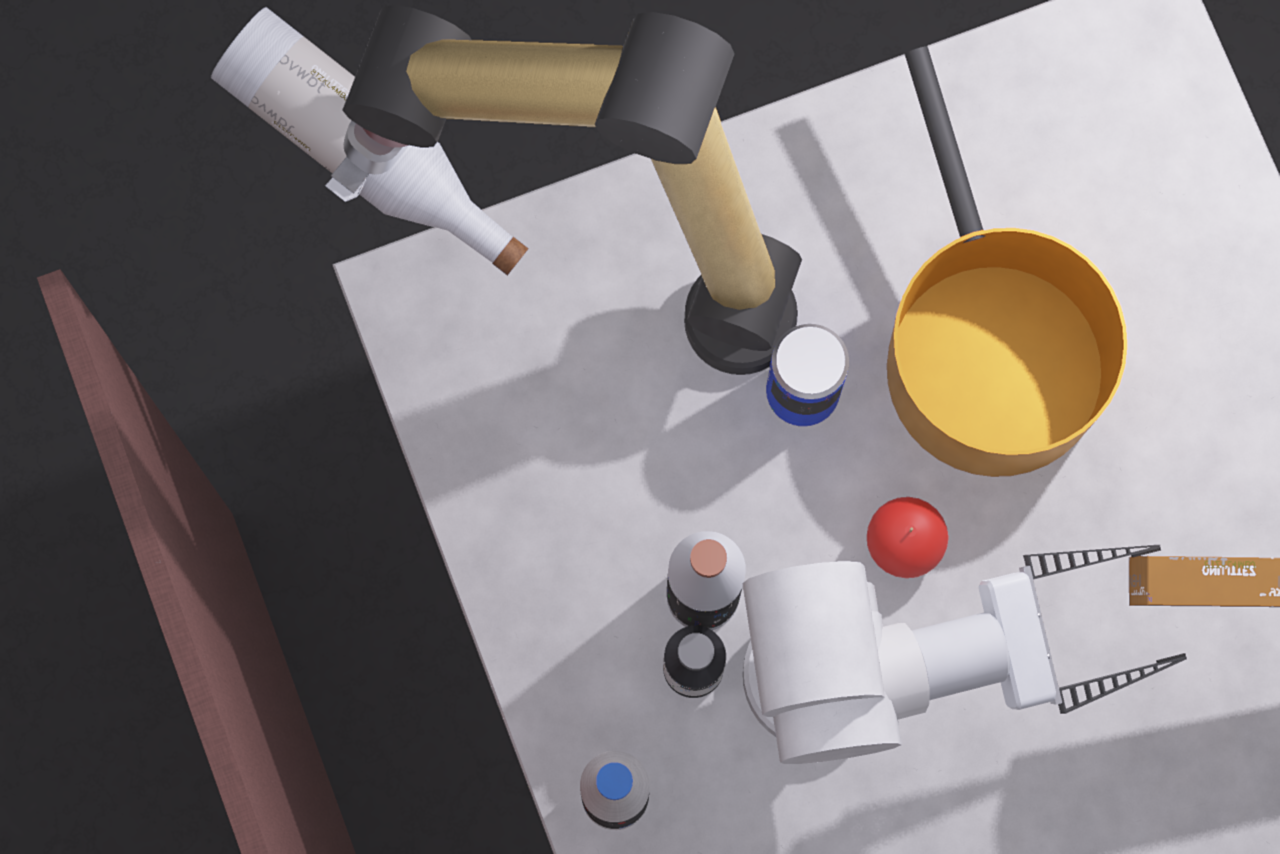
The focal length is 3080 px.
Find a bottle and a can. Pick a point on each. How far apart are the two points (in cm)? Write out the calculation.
Bottle: at (615, 790), depth ~ 252.0 cm
Can: at (807, 374), depth ~ 261.7 cm
Offset in the image plane ~ 37.9 cm
Depth offset = 261.7 - 252.0 = 9.7 cm
Distance = sqrt(offset in the image plane**2 + depth offset**2) = sqrt(37.9**2 + 9.7**2) = 39.1 cm
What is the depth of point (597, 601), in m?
2.700
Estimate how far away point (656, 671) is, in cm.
268.7
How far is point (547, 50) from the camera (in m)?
2.229
